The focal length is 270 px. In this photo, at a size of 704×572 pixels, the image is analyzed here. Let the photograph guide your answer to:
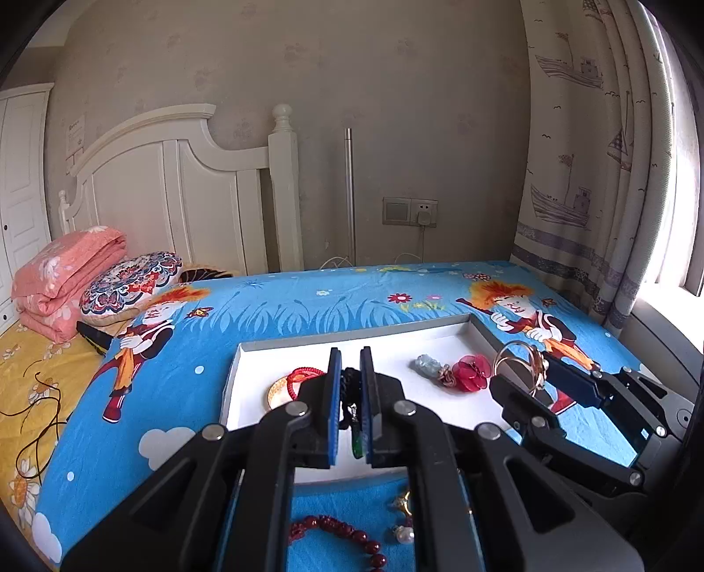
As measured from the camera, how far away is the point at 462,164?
75.0cm

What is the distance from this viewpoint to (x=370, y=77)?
2.150 ft

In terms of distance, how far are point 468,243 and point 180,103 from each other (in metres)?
1.197

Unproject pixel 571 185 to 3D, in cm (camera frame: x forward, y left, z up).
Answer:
(43.6, -50.9, 24.1)

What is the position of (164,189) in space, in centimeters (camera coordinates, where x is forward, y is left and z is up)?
(79.9, 70.8, 37.9)

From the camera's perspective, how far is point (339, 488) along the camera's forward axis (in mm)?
160

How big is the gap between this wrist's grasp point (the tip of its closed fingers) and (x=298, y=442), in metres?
0.069

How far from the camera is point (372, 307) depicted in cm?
42.2

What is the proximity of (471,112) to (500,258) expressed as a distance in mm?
521

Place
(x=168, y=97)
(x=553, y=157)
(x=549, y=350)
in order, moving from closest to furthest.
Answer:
(x=549, y=350) → (x=553, y=157) → (x=168, y=97)

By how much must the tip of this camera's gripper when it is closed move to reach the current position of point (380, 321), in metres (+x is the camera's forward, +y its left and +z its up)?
(0.254, -0.043, -0.011)

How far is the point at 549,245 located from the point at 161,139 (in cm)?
127.0

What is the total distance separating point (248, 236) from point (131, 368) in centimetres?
66.0

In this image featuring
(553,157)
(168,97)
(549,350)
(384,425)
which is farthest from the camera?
(168,97)

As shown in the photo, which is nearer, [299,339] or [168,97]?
[299,339]

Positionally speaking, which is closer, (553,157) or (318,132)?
(553,157)

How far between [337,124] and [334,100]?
8.2cm

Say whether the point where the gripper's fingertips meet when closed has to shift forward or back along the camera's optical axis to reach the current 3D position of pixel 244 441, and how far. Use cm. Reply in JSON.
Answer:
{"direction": "back", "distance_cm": 6.7}

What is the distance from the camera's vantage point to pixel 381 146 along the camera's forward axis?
754mm

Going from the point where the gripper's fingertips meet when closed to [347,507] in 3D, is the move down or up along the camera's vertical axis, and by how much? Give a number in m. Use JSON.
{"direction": "down", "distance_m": 0.128}

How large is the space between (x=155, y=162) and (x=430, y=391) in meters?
1.128

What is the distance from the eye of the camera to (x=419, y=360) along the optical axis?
288 millimetres

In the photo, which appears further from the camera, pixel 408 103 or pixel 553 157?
pixel 408 103

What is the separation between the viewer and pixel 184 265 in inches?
36.11

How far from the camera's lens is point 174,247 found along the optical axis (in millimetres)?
900

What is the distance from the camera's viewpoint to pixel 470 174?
0.760 meters

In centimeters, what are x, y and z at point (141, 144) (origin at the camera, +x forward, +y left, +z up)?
(71.1, 82.8, 57.1)
